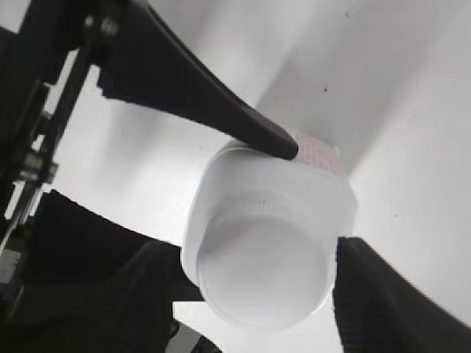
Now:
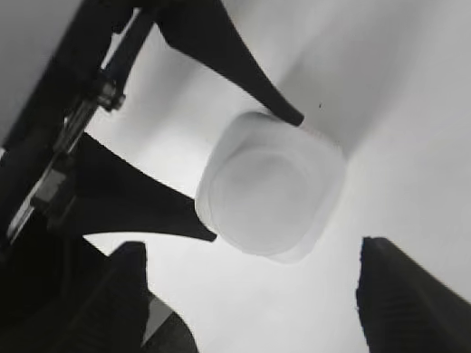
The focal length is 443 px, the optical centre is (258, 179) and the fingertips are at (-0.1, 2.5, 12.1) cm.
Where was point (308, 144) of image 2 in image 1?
[307, 182]
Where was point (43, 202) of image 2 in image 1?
[1, 284]
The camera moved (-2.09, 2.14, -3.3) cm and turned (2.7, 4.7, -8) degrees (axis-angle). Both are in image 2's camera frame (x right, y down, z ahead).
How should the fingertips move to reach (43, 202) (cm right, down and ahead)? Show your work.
Same point in image 1: (1, 284)
Lens distortion: small
Without the rotation = (1, 284) rotated by (-2.7, -4.7, 8) degrees = (-68, 271)
Disparity in x = -68 − 43 = -111 px
Pixels from centre = -68 − 258 = -326 px
Depth = (focal length × move right − pixels from centre × move ahead) ÷ disparity = (443 × (-2.09) − (-326) × (-3.3)) ÷ (-111) = (-925.87 − 1075.8) ÷ (-111) = -2001.67 ÷ (-111) = 18.0 cm
Right of the camera = (x − centre x) × depth ÷ focal length = (43 − 258) × 18.0 ÷ 443 = -8.7 cm
Down from the camera = (y − centre y) × depth ÷ focal length = (202 − 179) × 18.0 ÷ 443 = 0.9 cm
From the fingertips = (right, down, depth) − fingertips = (-8.7, 0.9, 18.0) − (-0.1, 2.5, 12.1) = (-8.6, -1.6, 5.9) cm
Between the fingers? no
